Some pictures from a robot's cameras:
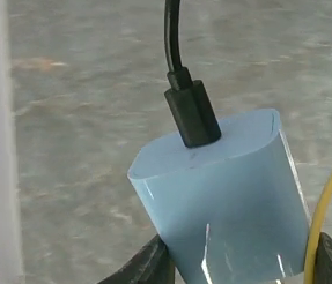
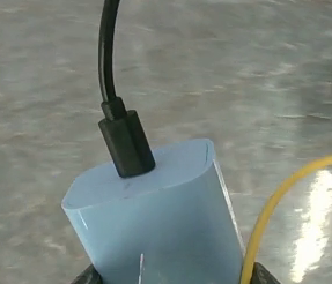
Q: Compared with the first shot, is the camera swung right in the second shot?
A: yes
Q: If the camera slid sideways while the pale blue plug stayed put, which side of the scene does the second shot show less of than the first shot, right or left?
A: left
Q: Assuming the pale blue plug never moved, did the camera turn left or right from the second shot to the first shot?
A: left
